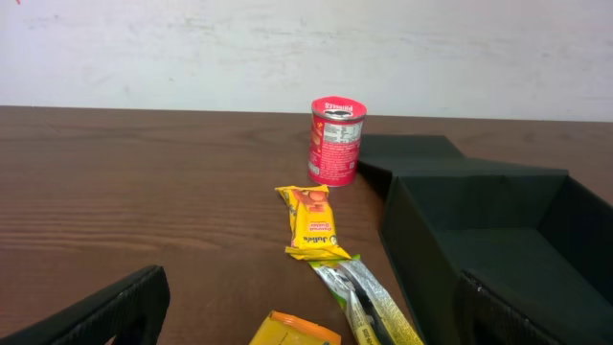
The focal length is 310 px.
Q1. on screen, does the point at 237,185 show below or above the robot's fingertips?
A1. The point at 237,185 appears above the robot's fingertips in the photo.

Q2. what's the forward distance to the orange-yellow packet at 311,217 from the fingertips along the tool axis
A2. Close to 0.199 metres.

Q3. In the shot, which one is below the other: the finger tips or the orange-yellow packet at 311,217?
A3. The finger tips appear below the orange-yellow packet at 311,217 in the shot.

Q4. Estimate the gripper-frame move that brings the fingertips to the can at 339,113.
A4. The hand-frame displacement from the fingertips to the can at 339,113 is 0.037 metres to the right, 0.031 metres down and 0.306 metres forward.

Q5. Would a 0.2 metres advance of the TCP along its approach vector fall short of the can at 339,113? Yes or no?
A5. yes

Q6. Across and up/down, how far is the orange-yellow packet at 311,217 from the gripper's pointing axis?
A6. It's 0.003 metres to the right and 0.111 metres down in the gripper's frame.

